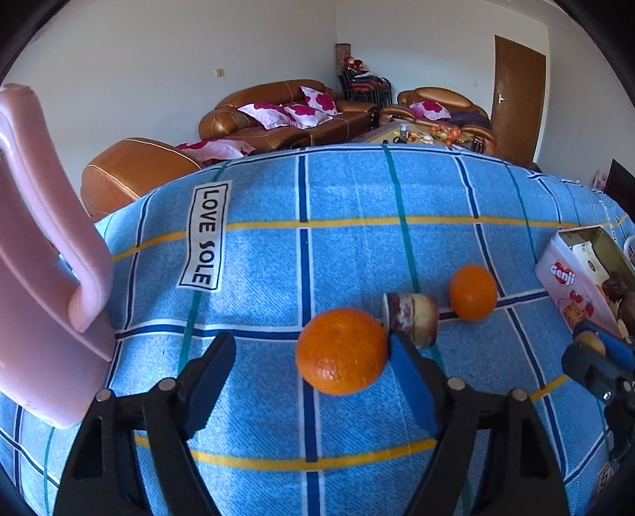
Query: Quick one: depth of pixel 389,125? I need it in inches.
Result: 66.3 in from the camera.
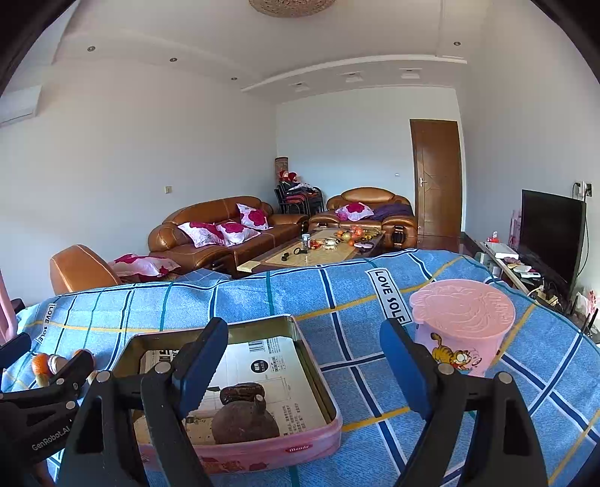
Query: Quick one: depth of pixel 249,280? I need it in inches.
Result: 12.8 in from the camera.
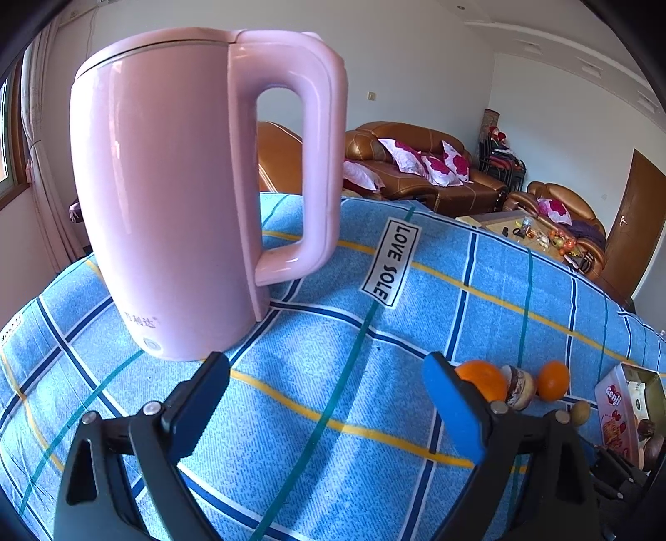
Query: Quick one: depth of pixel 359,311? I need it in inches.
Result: 8.2 in from the camera.
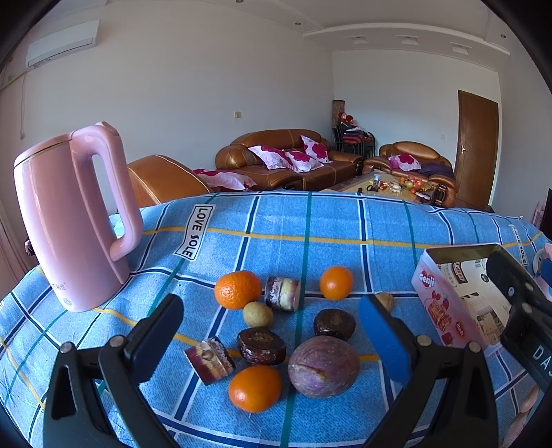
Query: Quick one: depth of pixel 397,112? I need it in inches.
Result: 116.4 in from the camera.
